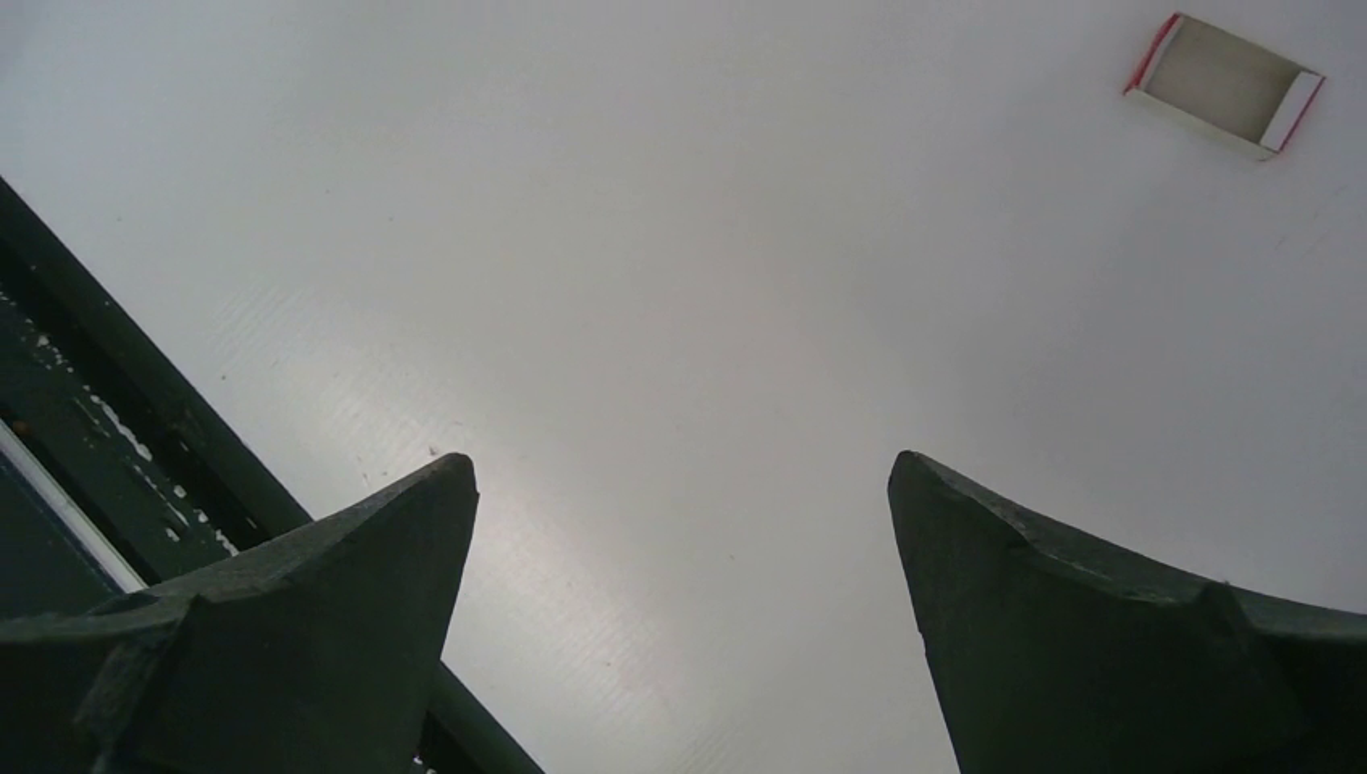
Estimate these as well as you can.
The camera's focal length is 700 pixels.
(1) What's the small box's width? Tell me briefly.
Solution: I'd say 42 mm.
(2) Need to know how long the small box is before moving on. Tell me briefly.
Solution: Around 68 mm, longest side.
